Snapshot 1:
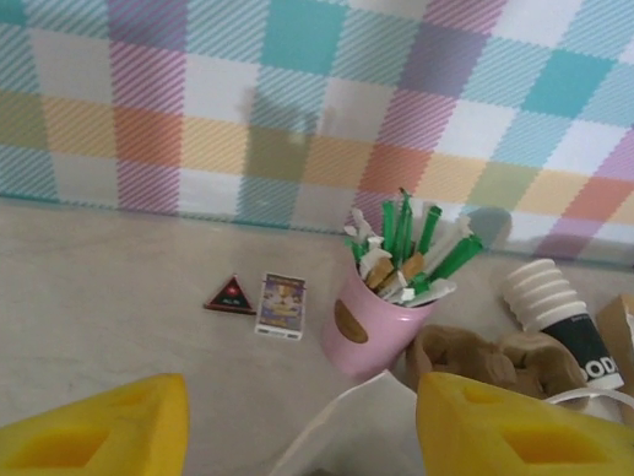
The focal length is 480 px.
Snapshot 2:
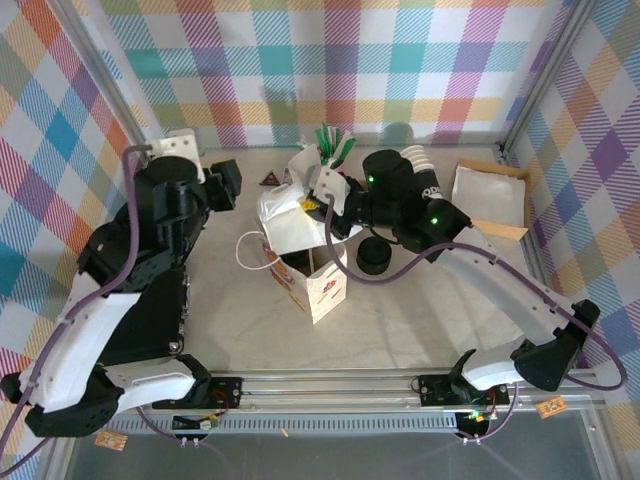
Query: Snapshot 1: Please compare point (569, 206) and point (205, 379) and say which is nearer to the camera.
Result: point (205, 379)
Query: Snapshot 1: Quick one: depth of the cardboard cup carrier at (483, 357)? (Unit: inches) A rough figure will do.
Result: 23
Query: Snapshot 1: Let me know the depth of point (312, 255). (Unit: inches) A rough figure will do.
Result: 29
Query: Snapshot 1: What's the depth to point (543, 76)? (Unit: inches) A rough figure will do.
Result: 24
